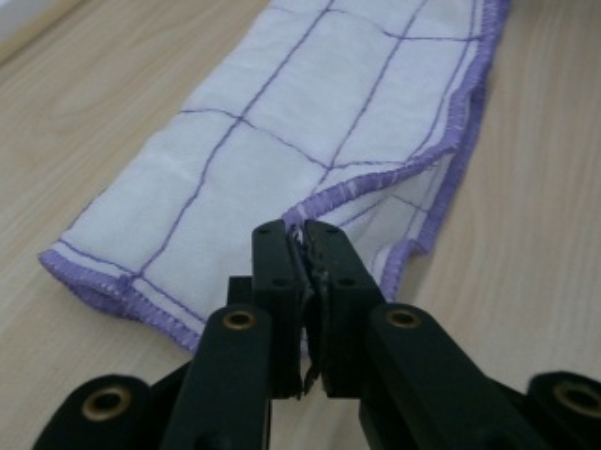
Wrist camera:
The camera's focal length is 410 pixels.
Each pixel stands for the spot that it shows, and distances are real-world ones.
- Between the spot at (x=0, y=419) and the spot at (x=592, y=224), what's the distance? Round it.
- about 0.23 m
- please estimate depth for the spot at (x=539, y=345)
Round it.
- about 0.14 m
- Quick one: depth of the spot at (x=562, y=282)? Round it.
- about 0.16 m
- Which is the more distant of the spot at (x=171, y=74) and the spot at (x=329, y=132)?
- the spot at (x=171, y=74)
